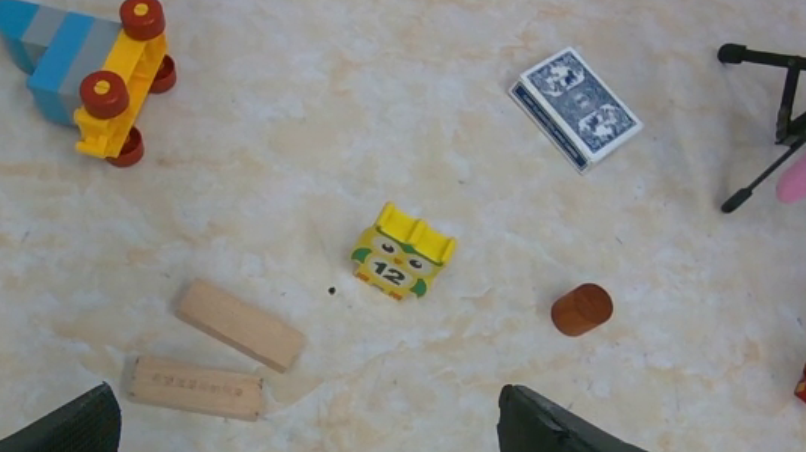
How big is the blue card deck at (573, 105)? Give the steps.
Real span ≈ 8.8 cm
Edges: (537, 66), (612, 149)
Apparent span = √((612 - 537)² + (149 - 66)²) = 112 px
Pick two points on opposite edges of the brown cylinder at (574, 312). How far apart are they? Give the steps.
Real span ≈ 3.8 cm
Edges: (555, 324), (607, 295)
Apparent span = √((607 - 555)² + (324 - 295)²) = 60 px
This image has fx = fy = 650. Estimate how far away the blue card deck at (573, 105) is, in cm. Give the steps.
Depth = focal length · real span / apparent span = 650 · 8.8 / 112 = 51.1 cm
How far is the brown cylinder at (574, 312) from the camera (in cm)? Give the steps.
Depth = focal length · real span / apparent span = 650 · 3.8 / 60 = 41.2 cm
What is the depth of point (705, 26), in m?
0.593
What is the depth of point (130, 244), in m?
0.413
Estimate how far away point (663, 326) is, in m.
0.472
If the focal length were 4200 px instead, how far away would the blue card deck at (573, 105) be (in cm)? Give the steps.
Depth = focal length · real span / apparent span = 4200 · 8.8 / 112 = 330.0 cm
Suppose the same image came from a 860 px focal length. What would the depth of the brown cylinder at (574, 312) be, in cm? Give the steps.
Depth = focal length · real span / apparent span = 860 · 3.8 / 60 = 54.5 cm
